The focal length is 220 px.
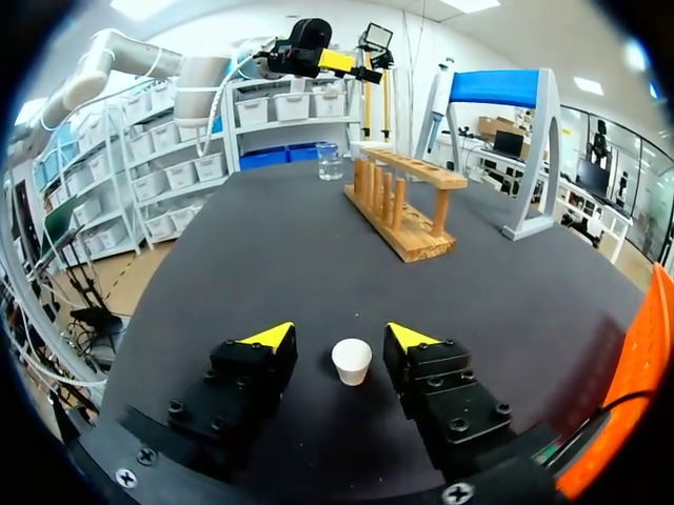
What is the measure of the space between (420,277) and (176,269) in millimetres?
280

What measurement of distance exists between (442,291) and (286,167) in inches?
25.39

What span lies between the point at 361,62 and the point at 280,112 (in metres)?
0.866

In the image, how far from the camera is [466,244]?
24.5 cm

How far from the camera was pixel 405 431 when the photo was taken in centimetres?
8.6

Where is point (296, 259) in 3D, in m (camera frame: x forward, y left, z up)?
(0.234, 0.048, -0.014)

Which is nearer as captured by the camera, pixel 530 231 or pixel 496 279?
pixel 496 279

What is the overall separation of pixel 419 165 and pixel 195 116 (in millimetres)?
387

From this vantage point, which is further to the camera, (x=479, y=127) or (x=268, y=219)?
(x=479, y=127)

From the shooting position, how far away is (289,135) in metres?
2.146

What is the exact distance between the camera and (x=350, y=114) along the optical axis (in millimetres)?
2032

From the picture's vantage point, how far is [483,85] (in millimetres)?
256

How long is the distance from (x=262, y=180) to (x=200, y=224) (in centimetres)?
27.0

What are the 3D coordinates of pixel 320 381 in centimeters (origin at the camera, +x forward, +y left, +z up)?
(11.9, 1.3, -8.4)

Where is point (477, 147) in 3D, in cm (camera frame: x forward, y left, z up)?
(176.7, -136.5, 99.2)

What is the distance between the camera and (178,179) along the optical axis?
1.579m

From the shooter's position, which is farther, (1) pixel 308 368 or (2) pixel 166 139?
(2) pixel 166 139

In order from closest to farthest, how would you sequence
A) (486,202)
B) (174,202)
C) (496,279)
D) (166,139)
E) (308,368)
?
(308,368)
(496,279)
(486,202)
(166,139)
(174,202)

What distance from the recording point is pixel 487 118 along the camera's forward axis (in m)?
2.282

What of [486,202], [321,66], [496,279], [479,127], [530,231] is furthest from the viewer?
[479,127]

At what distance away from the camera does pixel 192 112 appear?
0.277m

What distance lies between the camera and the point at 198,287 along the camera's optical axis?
19.4 cm

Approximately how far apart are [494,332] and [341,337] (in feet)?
0.394
